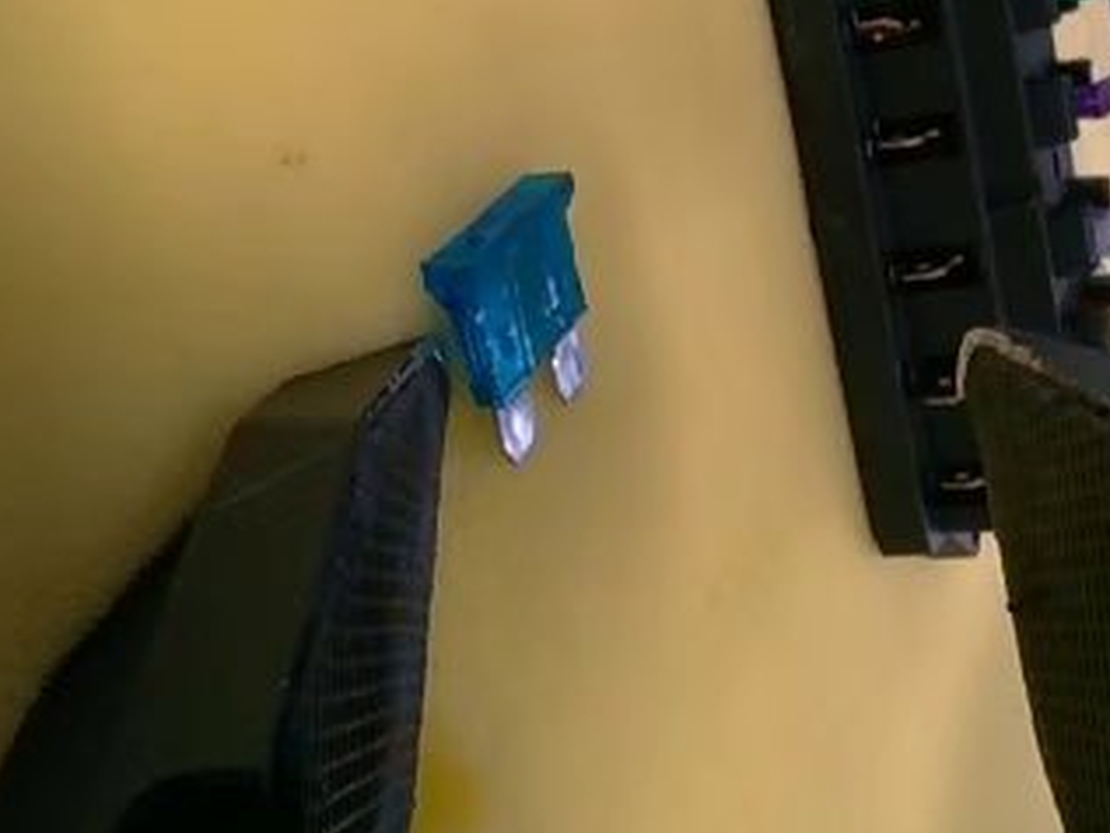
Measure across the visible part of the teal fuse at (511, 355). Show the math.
Actual size ≈ 2.0 cm
Edge pixels: (494, 202), (524, 460)
Size in pixels = √((524 - 494)² + (460 - 202)²) = 260 px
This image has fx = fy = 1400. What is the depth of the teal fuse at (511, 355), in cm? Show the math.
Distance = focal length × actual size / size in pixels = 1400 × 2.0 / 260 = 10.8 cm
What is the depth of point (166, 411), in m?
0.078
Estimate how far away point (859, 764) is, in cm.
16.3
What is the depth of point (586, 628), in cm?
11.3
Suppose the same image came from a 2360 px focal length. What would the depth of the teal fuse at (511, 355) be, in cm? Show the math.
Distance = focal length × actual size / size in pixels = 2360 × 2.0 / 260 = 18.2 cm
